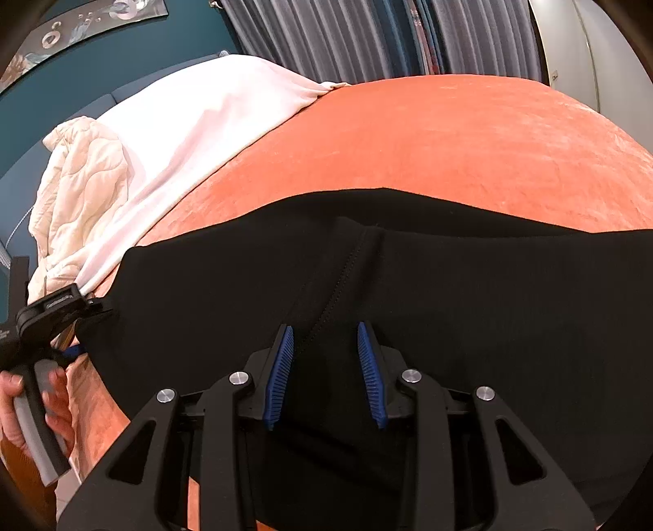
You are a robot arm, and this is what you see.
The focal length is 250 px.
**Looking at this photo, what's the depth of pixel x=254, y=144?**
0.598 meters.

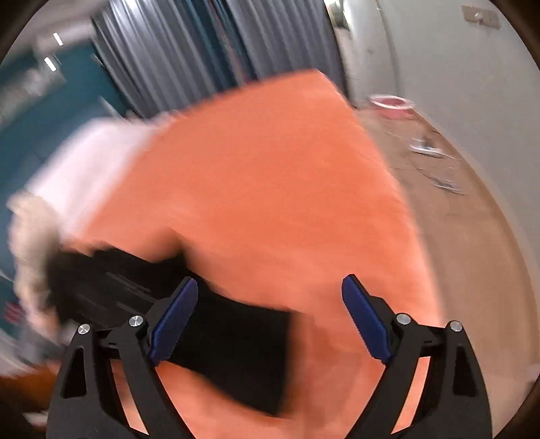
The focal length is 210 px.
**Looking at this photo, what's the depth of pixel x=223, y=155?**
0.523 meters.

